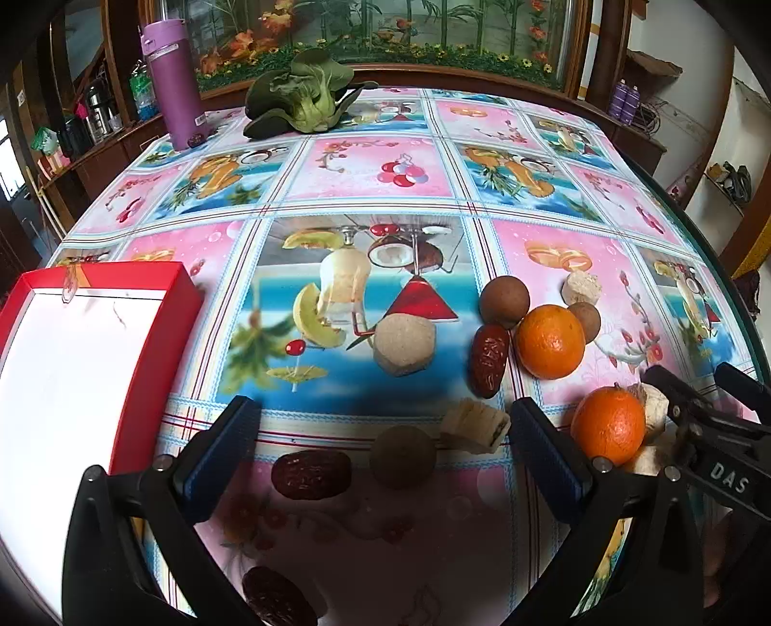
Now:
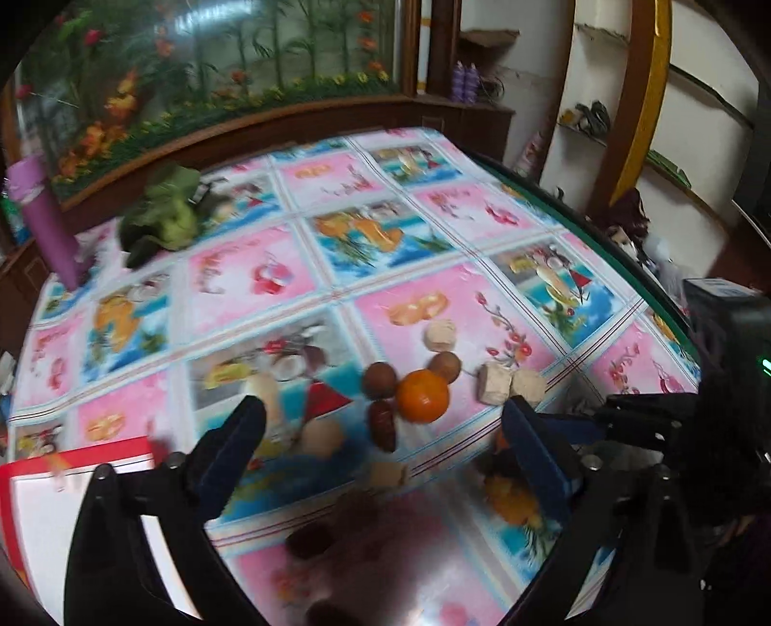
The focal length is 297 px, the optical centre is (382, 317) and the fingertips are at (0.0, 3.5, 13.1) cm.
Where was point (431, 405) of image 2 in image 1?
[560, 354]
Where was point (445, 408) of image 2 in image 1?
[573, 368]
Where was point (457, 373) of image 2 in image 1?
[594, 335]
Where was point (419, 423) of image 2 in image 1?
[533, 375]
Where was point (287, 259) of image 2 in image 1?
[425, 165]
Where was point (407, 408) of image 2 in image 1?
[531, 345]
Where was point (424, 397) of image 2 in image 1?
[557, 339]
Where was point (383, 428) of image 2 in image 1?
[488, 362]
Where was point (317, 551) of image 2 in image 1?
[315, 494]
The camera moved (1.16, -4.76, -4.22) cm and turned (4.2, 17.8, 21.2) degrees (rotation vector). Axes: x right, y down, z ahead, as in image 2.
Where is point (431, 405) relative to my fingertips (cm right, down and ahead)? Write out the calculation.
Match in image 1: (560, 354)
Lens distortion: too large to triangulate
Depth by eye ≈ 15.7 cm
Right of the camera ≈ 2.7 cm
Down from the camera ≈ 4.9 cm
Offset = (right, down, depth) − fingertips = (2.7, 4.9, 15.7) − (0.0, 3.5, 13.1) = (2.7, 1.4, 2.6) cm
Is that point where the fingertips would close? no
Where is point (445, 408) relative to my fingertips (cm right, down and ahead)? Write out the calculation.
Match in image 1: (573, 368)
Lens distortion: too large to triangulate
Depth by eye ≈ 16.1 cm
Right of the camera ≈ 3.6 cm
Down from the camera ≈ 5.2 cm
Offset = (right, down, depth) − fingertips = (3.6, 5.2, 16.1) − (0.0, 3.5, 13.1) = (3.6, 1.7, 3.0) cm
Is that point where the fingertips would close? no
